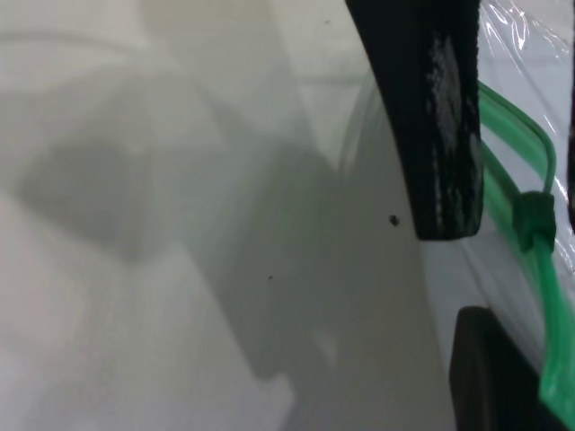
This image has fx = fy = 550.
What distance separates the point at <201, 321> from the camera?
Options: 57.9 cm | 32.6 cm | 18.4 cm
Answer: 18.4 cm
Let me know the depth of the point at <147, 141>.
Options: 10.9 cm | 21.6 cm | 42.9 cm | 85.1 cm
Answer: 21.6 cm
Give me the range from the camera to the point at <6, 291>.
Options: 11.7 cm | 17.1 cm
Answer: 17.1 cm
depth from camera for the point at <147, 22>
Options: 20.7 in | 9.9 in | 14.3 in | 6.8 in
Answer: 9.9 in
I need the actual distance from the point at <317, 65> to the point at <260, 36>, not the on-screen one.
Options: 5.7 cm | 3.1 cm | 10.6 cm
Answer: 3.1 cm
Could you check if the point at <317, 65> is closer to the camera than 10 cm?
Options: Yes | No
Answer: No
